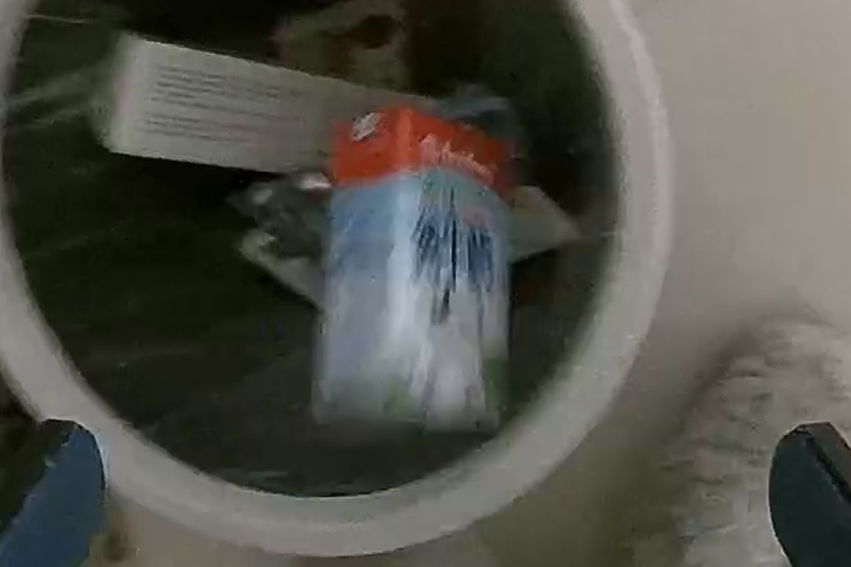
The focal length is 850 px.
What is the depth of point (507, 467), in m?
0.254
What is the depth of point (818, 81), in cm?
46.3
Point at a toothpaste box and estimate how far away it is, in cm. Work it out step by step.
Location: (413, 316)
Endpoints: (406, 423), (427, 115)
Apparent size = √((427 - 406)² + (423 - 115)²) = 309 px
Physical size ≈ 9.7 cm
Distance = focal length · physical size / apparent size = 850 · 9.7 / 309 = 26.7 cm
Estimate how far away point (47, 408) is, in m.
0.282
